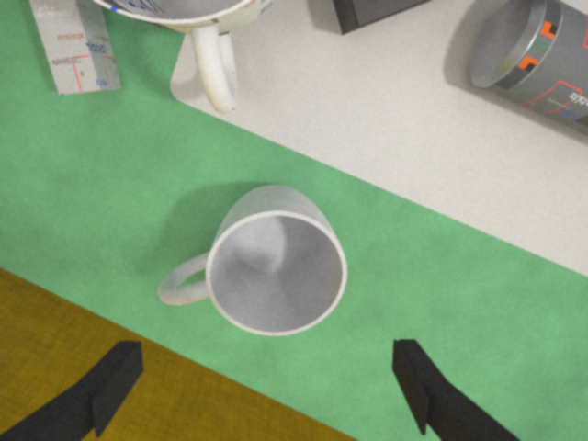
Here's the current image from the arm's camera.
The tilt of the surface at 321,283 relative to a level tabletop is 87 deg.
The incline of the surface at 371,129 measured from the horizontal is 0 deg.
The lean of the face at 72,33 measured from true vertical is 90 deg.
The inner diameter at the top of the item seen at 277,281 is 72 mm.
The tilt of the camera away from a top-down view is 21 deg.
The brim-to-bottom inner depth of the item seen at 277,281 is 64 mm.
